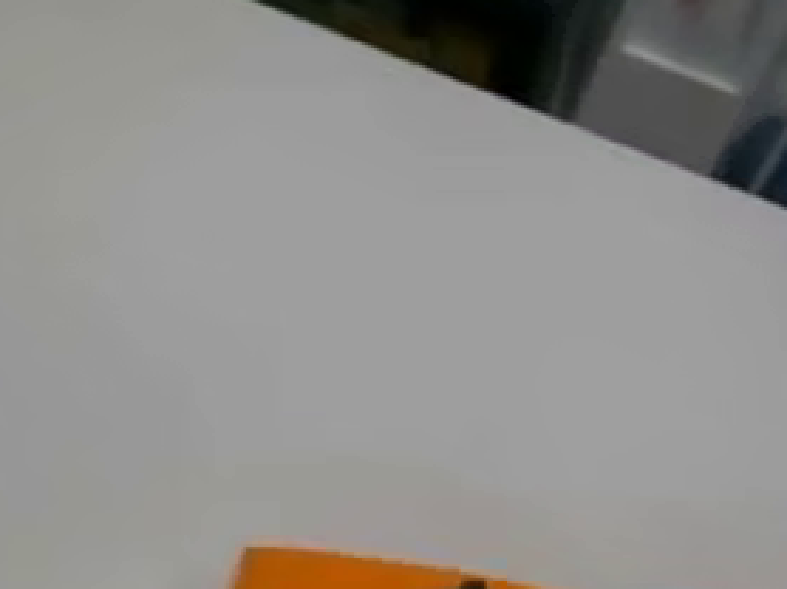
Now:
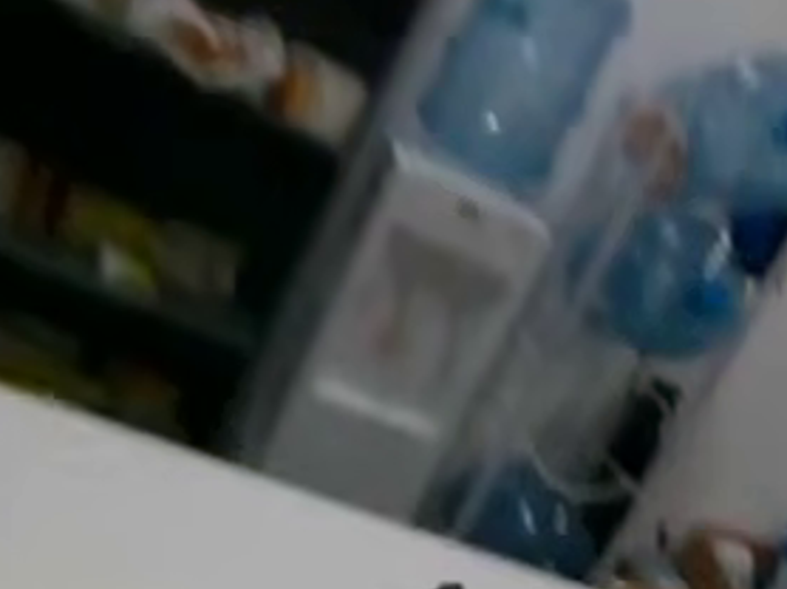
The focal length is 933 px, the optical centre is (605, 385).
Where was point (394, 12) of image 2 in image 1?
out of view
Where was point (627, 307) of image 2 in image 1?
out of view
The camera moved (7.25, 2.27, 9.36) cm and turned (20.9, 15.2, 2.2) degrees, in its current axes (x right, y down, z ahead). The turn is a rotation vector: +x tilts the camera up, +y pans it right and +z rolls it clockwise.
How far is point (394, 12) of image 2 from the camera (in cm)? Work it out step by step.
Match in image 1: out of view, so can't triangulate
Depth by eye ~ 157.3 cm
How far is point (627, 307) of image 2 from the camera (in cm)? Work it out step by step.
Match in image 1: out of view, so can't triangulate
Depth by eye ~ 169.2 cm
